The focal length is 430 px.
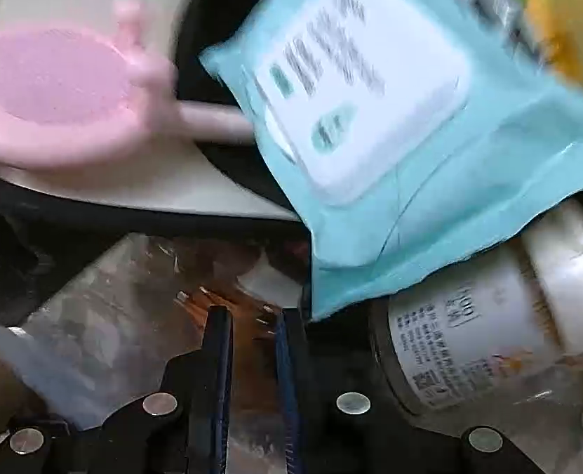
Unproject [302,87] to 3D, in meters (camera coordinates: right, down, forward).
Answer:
(0.005, -0.054, 0.150)

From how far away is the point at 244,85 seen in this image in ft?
0.547

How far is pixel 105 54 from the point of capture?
0.130m

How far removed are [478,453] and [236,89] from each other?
154 mm

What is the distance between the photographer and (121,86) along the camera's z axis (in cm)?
13.0

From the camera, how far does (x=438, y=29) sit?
118mm

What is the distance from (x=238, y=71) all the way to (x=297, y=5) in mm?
37

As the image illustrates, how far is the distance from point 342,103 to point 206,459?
0.116 metres

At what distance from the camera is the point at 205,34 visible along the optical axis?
190mm

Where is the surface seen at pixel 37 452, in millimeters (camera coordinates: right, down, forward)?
(-40, 36, 54)

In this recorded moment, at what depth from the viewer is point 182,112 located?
14.6 cm

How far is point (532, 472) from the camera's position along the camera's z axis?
0.055m

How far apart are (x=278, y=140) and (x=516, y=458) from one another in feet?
0.420

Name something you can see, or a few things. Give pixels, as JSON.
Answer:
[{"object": "light blue wipes pack", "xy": [393, 121]}, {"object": "white-capped bottle", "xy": [484, 325]}]

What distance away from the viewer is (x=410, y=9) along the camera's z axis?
0.406 feet
